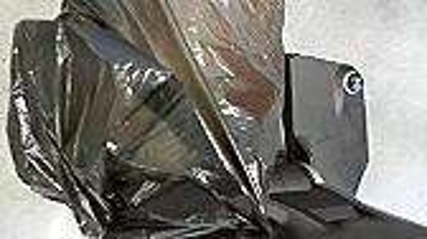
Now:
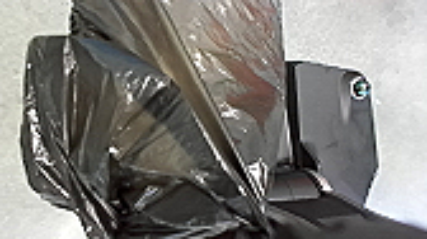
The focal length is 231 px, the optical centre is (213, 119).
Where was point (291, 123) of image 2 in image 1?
[284, 115]
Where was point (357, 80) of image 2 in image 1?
[350, 74]
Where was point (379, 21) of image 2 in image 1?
[374, 17]
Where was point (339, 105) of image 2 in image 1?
[333, 99]
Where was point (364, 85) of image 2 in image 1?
[357, 80]
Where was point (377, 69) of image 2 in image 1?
[370, 65]
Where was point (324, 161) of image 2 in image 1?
[316, 154]
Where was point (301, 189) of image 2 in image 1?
[293, 181]
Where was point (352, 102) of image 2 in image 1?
[345, 97]
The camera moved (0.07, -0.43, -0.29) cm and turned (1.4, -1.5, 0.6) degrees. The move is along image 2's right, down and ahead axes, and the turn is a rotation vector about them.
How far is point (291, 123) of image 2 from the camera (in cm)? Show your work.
Match in image 1: (284, 115)
Lens distortion: small
With the camera's turn undone = (284, 115) rotated by (-1.4, 1.5, -0.6) degrees = (291, 120)
Shift in y = 120 − 123 = -3 px, too small to triangulate
Estimated depth ≈ 53.7 cm
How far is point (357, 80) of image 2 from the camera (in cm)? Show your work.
Match in image 1: (350, 74)
Lens distortion: small
With the camera's turn undone = (350, 74) rotated by (-1.4, 1.5, -0.6) degrees = (357, 78)
Shift in y = 78 − 80 = -2 px, too small to triangulate
Estimated depth ≈ 57.2 cm
